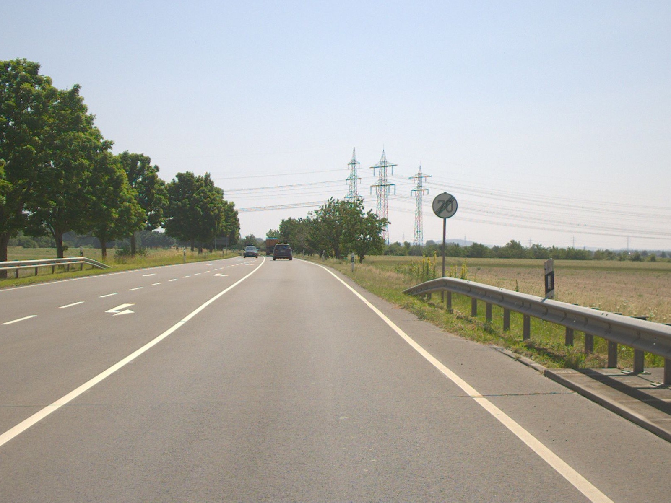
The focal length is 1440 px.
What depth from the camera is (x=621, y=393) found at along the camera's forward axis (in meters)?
13.6

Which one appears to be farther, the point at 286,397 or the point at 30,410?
the point at 286,397

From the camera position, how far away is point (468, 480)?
890 centimetres

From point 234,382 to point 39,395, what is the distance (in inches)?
90.7

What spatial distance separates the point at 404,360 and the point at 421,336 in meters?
4.63

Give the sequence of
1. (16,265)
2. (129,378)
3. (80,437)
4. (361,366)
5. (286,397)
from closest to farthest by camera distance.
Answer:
(80,437) < (286,397) < (129,378) < (361,366) < (16,265)

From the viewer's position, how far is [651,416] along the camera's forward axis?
11.8 meters

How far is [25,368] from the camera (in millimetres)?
16875

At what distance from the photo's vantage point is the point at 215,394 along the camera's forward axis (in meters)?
14.2

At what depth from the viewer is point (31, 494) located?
836cm

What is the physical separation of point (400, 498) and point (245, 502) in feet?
2.97

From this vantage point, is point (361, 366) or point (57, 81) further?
point (57, 81)

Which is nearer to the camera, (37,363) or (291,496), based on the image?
(291,496)

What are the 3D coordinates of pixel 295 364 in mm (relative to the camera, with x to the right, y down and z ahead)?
(-497, 1377, 17705)

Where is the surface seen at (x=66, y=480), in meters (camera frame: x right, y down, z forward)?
(-1.66, 1.40, 8.83)

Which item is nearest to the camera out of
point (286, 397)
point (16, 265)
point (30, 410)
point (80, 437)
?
point (80, 437)

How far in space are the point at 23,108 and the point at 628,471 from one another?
180 ft

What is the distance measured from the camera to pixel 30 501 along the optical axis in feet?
26.7

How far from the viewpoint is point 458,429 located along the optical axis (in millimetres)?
11283

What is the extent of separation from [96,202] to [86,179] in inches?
57.8

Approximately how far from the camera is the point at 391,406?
42.8 ft

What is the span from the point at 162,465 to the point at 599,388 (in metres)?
5.84

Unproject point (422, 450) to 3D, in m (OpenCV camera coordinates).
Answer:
(0.62, 1.41, 10.22)
